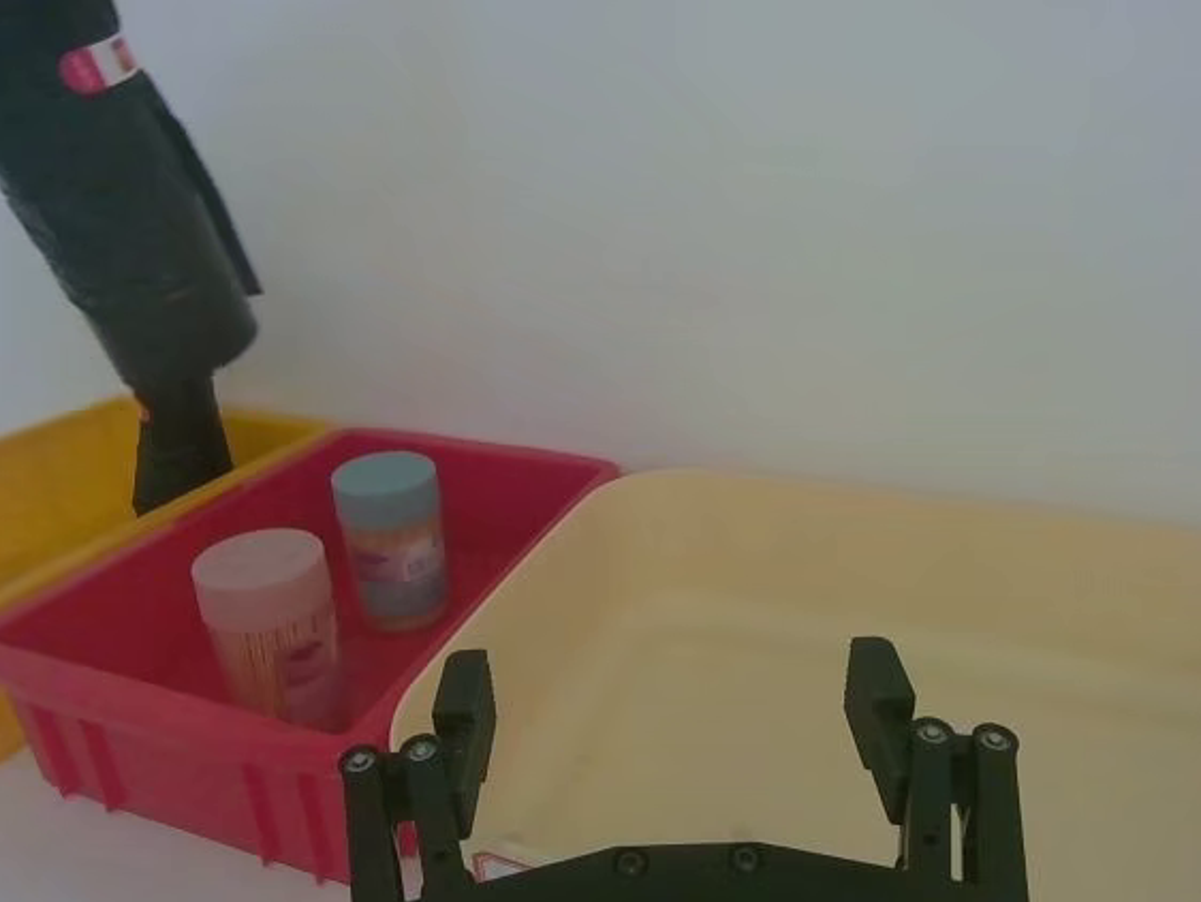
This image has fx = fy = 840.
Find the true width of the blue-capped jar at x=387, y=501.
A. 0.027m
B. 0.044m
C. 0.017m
B.

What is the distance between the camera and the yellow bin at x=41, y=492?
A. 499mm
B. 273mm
A.

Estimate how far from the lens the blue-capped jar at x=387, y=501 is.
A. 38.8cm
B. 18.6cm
A.

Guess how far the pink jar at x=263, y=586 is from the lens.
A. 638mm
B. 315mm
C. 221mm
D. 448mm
B.

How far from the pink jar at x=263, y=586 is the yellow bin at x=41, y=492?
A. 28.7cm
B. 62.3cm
A.

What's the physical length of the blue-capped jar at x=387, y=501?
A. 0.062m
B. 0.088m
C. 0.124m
B.

